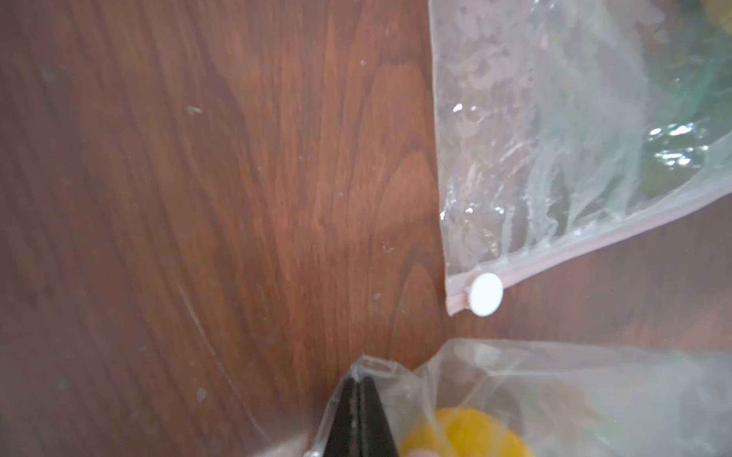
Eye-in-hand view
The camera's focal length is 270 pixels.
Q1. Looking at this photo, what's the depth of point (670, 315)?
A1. Roughly 191 millimeters.

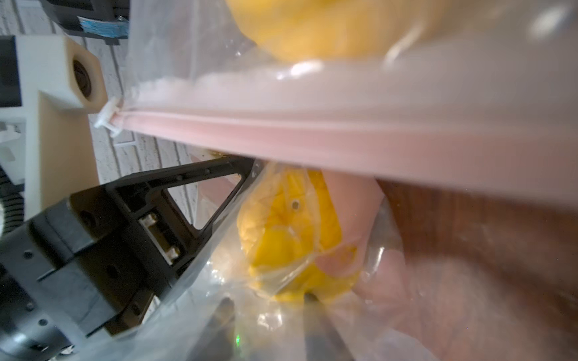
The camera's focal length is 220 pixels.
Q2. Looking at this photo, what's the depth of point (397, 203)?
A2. Roughly 99 millimeters.

